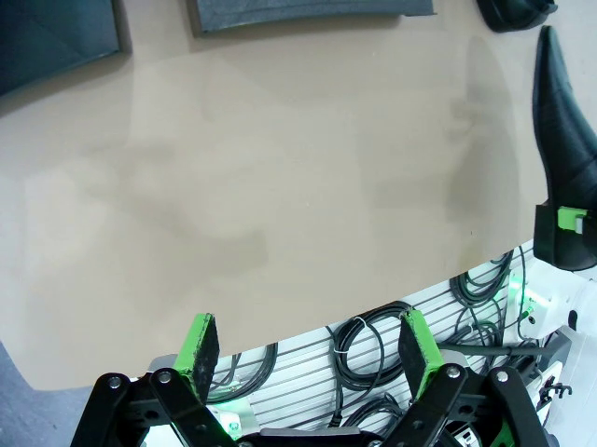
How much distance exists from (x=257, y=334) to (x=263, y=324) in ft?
0.045

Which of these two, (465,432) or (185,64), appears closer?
(185,64)

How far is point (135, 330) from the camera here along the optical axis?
0.311 meters

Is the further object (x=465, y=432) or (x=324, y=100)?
(x=465, y=432)

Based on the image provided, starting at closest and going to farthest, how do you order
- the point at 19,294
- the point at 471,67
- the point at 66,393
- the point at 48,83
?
the point at 48,83
the point at 19,294
the point at 471,67
the point at 66,393

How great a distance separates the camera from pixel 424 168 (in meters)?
0.356

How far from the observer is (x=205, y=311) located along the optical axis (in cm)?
32.6

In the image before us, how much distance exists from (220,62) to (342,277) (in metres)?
0.249

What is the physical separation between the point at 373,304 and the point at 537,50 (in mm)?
341

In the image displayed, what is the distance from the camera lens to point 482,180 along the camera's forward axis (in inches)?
15.10

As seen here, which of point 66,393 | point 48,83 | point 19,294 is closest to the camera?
point 48,83

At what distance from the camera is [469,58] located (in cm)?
34.2

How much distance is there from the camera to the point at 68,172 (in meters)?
0.260

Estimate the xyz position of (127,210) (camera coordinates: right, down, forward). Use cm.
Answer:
(-15.7, -1.5, 28.5)

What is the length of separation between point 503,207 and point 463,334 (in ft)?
1.127

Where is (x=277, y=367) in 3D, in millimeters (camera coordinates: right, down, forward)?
(-34, 233, 528)

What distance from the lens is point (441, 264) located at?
1.291ft

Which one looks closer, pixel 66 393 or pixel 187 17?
pixel 187 17

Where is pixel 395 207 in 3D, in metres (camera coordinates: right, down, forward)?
(0.106, -0.022, 0.356)

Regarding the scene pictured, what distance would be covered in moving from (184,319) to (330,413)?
0.410m

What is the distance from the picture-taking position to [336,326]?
537 mm

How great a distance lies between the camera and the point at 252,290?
1.096 ft

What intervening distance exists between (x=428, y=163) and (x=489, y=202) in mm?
119
